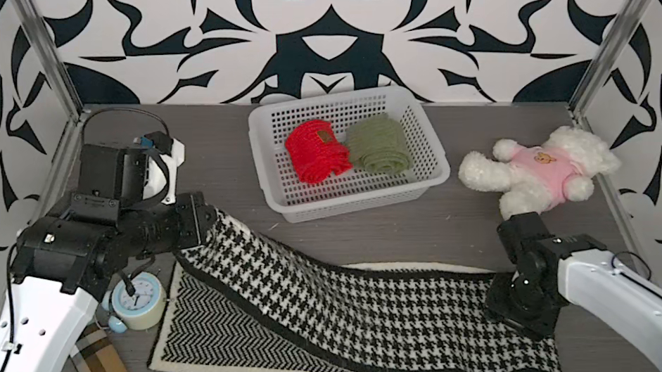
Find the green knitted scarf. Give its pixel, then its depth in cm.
(379, 144), 106.1 cm
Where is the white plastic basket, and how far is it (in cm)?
(357, 188), 107.7 cm
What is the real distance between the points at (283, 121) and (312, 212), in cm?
22.2
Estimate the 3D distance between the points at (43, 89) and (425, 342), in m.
0.93
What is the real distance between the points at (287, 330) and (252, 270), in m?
0.11
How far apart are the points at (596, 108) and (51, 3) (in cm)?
120.3
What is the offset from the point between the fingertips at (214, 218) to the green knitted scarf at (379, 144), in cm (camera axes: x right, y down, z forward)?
27.1, -11.1, 33.1
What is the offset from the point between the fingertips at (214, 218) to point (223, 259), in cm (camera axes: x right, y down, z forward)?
0.9, 6.0, 2.4
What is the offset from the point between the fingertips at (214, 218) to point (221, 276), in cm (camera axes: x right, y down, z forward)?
0.6, 8.6, 3.2
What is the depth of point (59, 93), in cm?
117.6
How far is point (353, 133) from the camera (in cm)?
113.3
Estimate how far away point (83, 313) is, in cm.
46.5
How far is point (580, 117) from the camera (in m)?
1.27
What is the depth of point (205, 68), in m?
1.19
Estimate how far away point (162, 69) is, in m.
1.19
